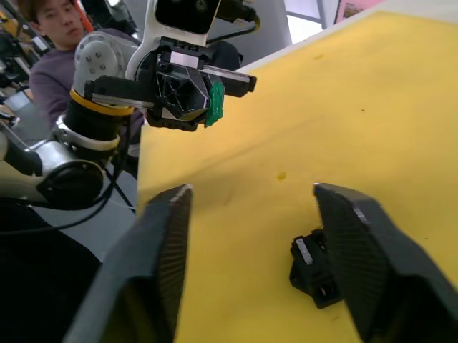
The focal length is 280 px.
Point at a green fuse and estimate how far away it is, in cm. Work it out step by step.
Position in the image: (217, 93)
Endpoints: (213, 123), (219, 82)
Size in pixels = √((219 - 213)² + (123 - 82)²) = 41 px
Real size ≈ 1.9 cm
Distance from the camera = focal length × real size / size in pixels = 280 × 1.9 / 41 = 13.0 cm
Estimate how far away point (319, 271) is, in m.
0.190
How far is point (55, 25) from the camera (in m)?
0.865
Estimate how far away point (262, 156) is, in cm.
34.7
